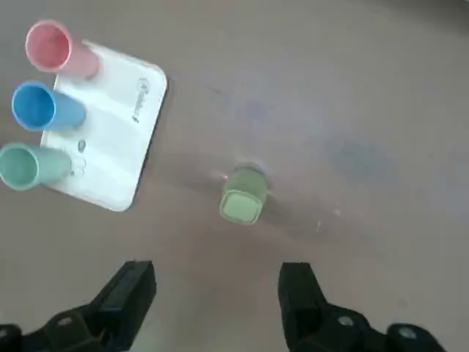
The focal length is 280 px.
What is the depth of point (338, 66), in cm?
52.8
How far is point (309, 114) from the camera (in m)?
0.544
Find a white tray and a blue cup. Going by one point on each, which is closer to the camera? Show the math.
White tray: at (106, 148), depth ≈ 58.4 cm
Blue cup: at (39, 108), depth ≈ 52.6 cm
Compare the depths: 52.6 < 58.4
Closer to the camera: blue cup
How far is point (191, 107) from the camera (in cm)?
56.0
